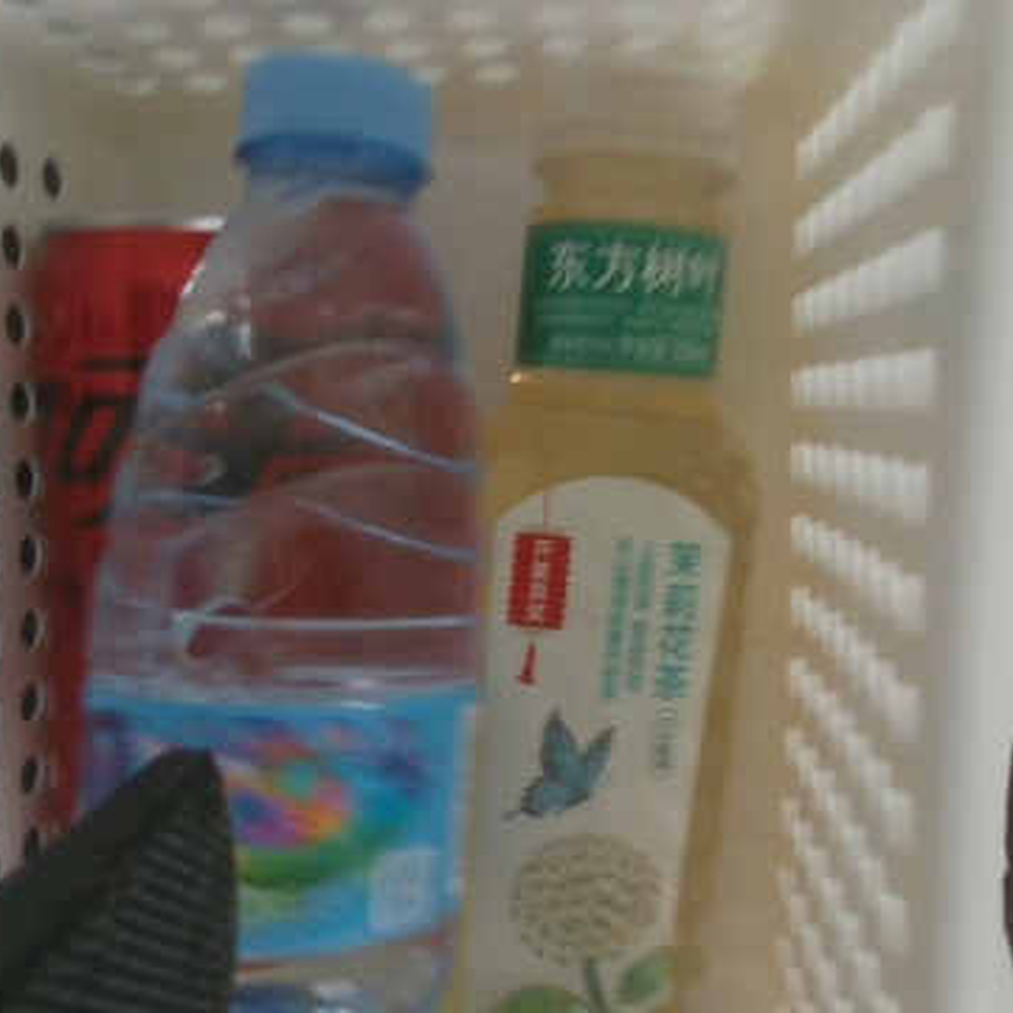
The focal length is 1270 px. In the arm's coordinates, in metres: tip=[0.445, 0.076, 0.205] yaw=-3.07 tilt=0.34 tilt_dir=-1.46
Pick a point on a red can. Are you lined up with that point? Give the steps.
Red can: pixel (105, 423)
Where the gripper would land: (623, 665)
Offset right in the image ≈ -0.097 m
Offset up in the image ≈ 0.047 m
Image right, in the arm's axes = (cos(yaw), sin(yaw)) = (cos(-3.07), sin(-3.07)) = (-0.997, -0.072)
Image up, in the arm's axes = (-sin(yaw), cos(yaw)) = (0.072, -0.997)
Move = offset right × image right + offset up × image up = -0.097 × (-0.997, -0.072) + 0.047 × (0.072, -0.997) = (0.100, -0.040) m
Target = tip + move = (0.445, 0.076) + (0.100, -0.040) = (0.545, 0.036) m
Distance to move = √(0.100² + (-0.040)²) = 0.108 m
Lined up (within 0.02 m)? 0.108 ≥ 0.02, so no
